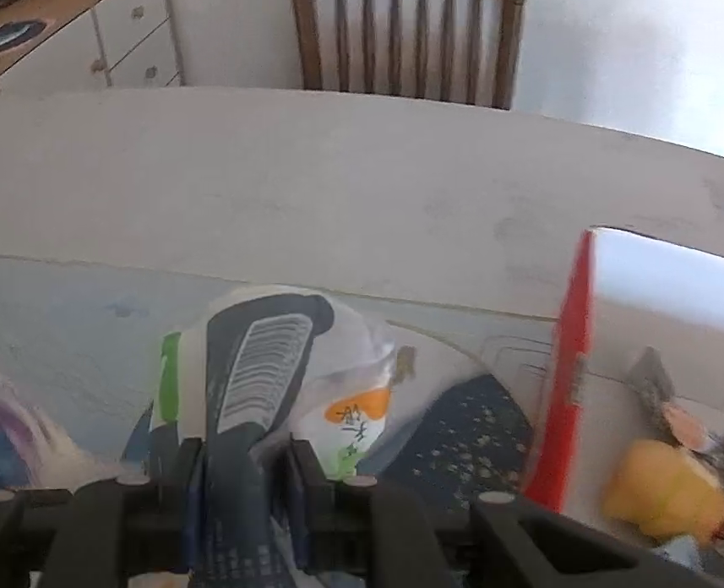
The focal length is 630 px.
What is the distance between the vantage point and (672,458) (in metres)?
0.288

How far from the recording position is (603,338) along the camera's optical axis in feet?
1.199

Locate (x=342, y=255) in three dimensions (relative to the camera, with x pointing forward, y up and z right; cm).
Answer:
(47.2, 2.9, -1.4)

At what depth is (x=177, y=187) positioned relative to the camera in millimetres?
538

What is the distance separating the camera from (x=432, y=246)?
481 mm

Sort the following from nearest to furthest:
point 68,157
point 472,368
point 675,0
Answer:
point 472,368 → point 68,157 → point 675,0

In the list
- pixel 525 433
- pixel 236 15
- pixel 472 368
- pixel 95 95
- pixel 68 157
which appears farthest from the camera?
pixel 236 15

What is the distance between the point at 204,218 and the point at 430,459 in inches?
10.99

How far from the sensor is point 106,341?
405 mm

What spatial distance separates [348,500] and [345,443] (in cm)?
3.5

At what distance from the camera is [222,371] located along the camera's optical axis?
0.126 metres

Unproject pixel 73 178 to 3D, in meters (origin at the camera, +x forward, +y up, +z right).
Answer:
(0.552, 0.114, -0.274)

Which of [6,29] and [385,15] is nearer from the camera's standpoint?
[6,29]

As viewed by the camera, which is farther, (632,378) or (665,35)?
(665,35)

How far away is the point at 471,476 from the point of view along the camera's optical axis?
34.0 cm

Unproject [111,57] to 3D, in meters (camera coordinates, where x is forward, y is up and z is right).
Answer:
(1.026, 0.441, -0.445)

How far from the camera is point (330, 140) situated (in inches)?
23.21

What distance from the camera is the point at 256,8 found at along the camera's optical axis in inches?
48.33

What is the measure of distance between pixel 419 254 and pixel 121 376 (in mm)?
234

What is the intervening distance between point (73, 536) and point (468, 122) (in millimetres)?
606

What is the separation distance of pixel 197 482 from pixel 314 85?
126.1 centimetres

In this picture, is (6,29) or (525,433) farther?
(6,29)

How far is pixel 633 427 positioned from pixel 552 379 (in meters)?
0.079
